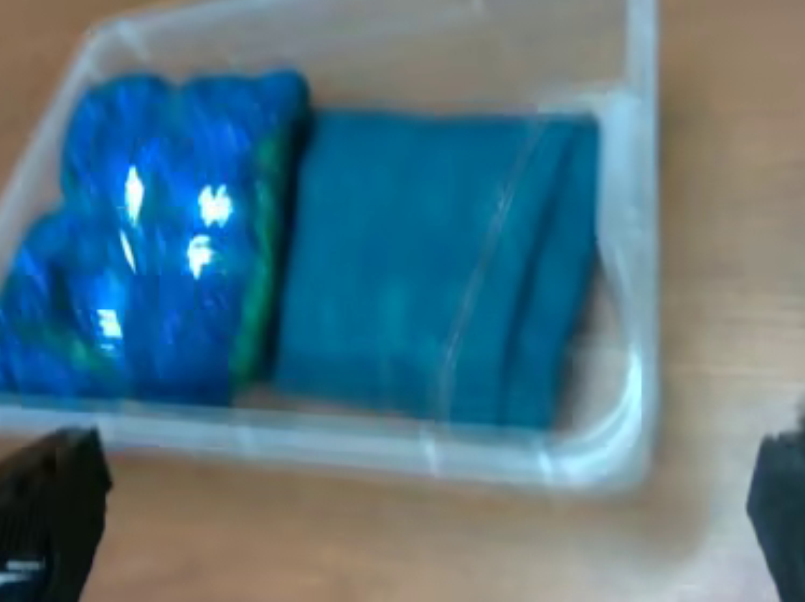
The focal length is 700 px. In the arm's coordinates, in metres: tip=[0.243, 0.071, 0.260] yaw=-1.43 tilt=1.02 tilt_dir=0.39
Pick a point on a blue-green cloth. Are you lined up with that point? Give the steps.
Blue-green cloth: pixel (446, 203)
Spot straight below the gripper: (658, 585)
Gap right in the image ~ -0.076 m
Gap up in the image ~ 0.181 m
Image right, in the arm's axes = (cos(yaw), sin(yaw)) = (cos(-1.43), sin(-1.43)) = (0.140, -0.990)
Image up, in the arm's axes = (-sin(yaw), cos(yaw)) = (0.990, 0.140)
Move = gap right * image right + gap up * image up = -0.076 * (0.140, -0.990) + 0.181 * (0.990, 0.140) = (0.169, 0.101) m
New position = tip + move = (0.243, 0.071) + (0.169, 0.101) = (0.412, 0.172) m
Length of the move = sqrt(0.169**2 + 0.101**2) = 0.197 m
Lined up (within 0.02 m)? 0.197 >= 0.02, so no
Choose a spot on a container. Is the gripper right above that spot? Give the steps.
Container: pixel (489, 18)
Spot straight below the gripper: (658, 585)
Gap right in the image ~ -0.045 m
Gap up in the image ~ 0.301 m
Image right, in the arm's axes = (cos(yaw), sin(yaw)) = (cos(-1.43), sin(-1.43)) = (0.140, -0.990)
Image up, in the arm's axes = (-sin(yaw), cos(yaw)) = (0.990, 0.140)
Move = gap right * image right + gap up * image up = -0.045 * (0.140, -0.990) + 0.301 * (0.990, 0.140) = (0.292, 0.087) m
New position = tip + move = (0.243, 0.071) + (0.292, 0.087) = (0.535, 0.158) m
Length of the move = sqrt(0.292**2 + 0.087**2) = 0.305 m
Lined up (within 0.02 m)? 0.305 >= 0.02, so no
